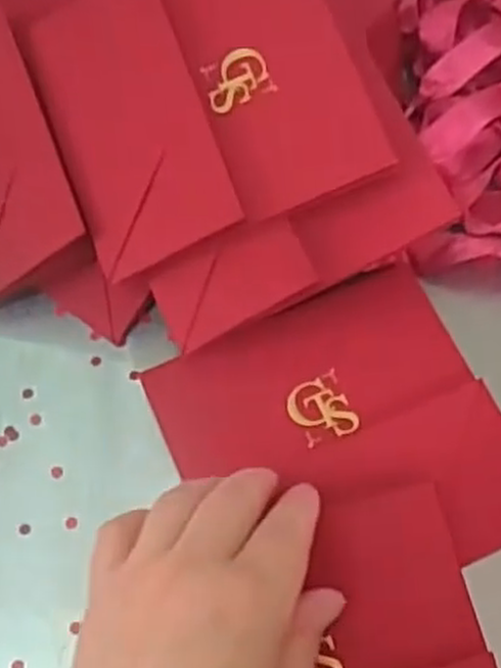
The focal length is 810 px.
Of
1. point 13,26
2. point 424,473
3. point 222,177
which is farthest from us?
point 13,26

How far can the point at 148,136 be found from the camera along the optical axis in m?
0.383

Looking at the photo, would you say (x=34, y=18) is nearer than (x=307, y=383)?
No

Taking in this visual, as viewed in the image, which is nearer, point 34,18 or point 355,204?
point 355,204

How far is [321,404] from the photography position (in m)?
0.363

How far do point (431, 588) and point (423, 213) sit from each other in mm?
164

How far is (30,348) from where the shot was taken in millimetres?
399

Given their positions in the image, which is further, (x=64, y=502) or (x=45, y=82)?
(x=45, y=82)

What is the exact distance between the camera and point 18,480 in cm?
36.5

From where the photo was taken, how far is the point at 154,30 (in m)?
0.399

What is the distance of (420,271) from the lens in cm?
40.2

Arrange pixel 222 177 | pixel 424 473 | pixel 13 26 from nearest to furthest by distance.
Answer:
pixel 424 473 < pixel 222 177 < pixel 13 26

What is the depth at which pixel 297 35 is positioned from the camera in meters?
0.388

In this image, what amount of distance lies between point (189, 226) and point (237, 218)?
22 millimetres

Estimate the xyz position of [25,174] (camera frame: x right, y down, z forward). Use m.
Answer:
(-0.106, -0.075, 0.396)

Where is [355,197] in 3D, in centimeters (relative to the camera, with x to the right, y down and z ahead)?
(4.7, -6.1, 36.8)

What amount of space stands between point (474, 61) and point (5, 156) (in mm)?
239

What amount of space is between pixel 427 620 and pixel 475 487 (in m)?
0.059

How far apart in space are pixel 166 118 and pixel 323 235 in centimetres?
9.0

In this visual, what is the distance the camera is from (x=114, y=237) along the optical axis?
1.231 ft

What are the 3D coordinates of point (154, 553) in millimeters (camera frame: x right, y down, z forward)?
(-33, 75, 273)

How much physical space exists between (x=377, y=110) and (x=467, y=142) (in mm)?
61

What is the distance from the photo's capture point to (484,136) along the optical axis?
1.328 feet
